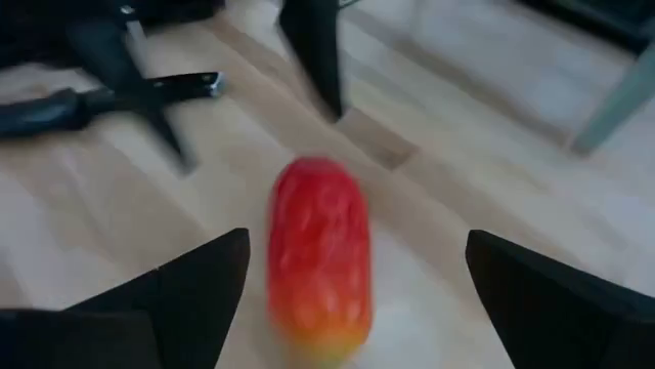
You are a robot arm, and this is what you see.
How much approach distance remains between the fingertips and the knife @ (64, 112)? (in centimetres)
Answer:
14.3 centimetres
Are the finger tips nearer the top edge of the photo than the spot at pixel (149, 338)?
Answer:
Yes
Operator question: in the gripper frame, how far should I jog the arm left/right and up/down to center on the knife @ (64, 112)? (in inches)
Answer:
Left 7.8 inches, then up 0.9 inches
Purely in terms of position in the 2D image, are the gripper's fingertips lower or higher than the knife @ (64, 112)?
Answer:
Lower
